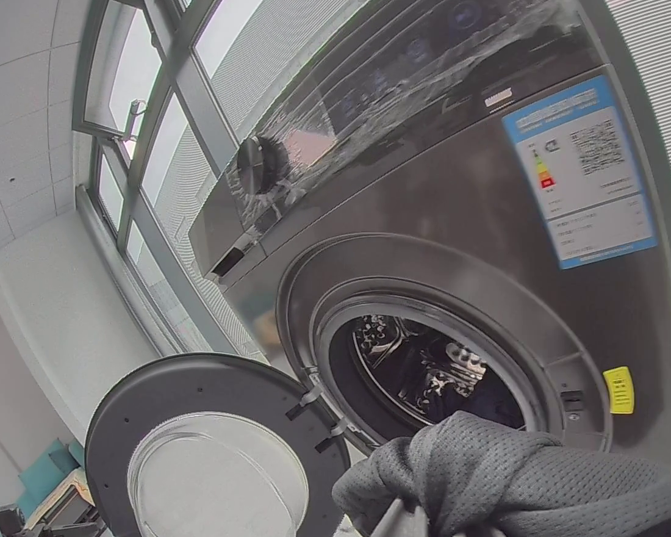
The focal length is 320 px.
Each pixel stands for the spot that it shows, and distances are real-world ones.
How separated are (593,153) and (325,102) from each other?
202 mm

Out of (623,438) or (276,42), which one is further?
(276,42)

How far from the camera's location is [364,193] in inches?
10.54

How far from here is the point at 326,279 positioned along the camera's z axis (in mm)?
366

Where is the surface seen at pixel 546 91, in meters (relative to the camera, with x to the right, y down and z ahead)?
(0.114, -0.110, 0.149)

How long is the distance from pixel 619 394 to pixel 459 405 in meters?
0.371

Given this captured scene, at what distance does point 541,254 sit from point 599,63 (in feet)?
0.419

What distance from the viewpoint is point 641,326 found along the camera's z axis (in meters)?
0.151

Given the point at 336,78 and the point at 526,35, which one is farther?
the point at 336,78

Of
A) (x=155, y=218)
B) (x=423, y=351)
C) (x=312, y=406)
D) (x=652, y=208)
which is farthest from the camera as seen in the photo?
(x=155, y=218)

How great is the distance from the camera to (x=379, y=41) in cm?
20.5

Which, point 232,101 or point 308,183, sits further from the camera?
point 232,101

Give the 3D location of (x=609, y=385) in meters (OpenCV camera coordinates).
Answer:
(0.217, 0.091, 0.180)

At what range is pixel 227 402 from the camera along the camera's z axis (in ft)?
1.501

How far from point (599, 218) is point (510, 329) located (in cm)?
12.1

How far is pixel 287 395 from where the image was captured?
47.5cm

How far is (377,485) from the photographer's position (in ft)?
0.257

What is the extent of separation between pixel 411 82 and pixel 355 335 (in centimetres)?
38.2

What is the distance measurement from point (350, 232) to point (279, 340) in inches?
10.44

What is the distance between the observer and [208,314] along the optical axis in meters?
2.658

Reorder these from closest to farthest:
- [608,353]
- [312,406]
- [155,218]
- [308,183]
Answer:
[608,353] → [308,183] → [312,406] → [155,218]

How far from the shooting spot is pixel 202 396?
451mm

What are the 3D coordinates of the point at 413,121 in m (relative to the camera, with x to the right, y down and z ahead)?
(0.050, -0.104, 0.211)
